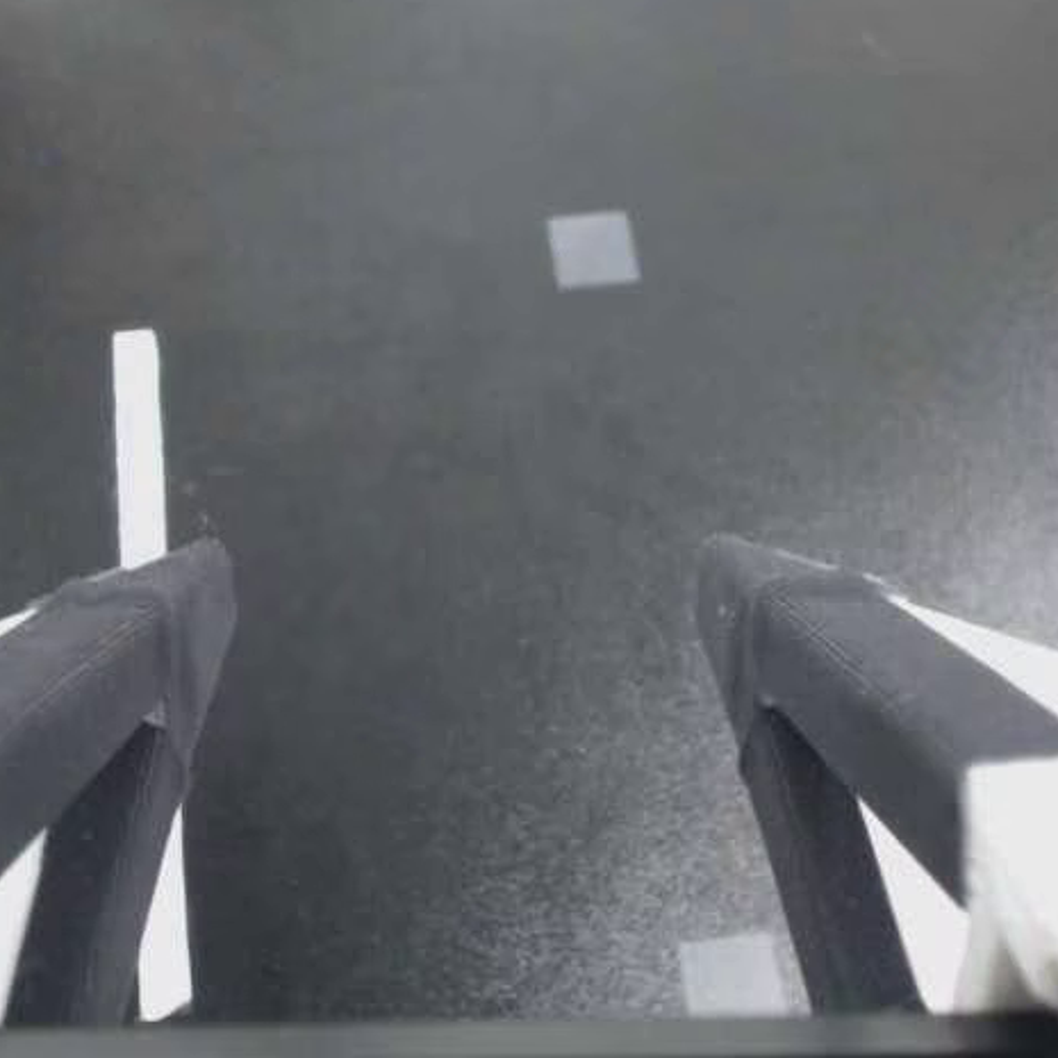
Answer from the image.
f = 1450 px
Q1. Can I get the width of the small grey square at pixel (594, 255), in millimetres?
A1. Around 19 mm

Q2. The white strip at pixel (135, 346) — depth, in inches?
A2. Around 12.6 in

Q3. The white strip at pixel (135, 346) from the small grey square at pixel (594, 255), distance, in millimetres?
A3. Around 105 mm

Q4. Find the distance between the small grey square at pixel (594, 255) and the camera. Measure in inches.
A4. Around 13.0 in

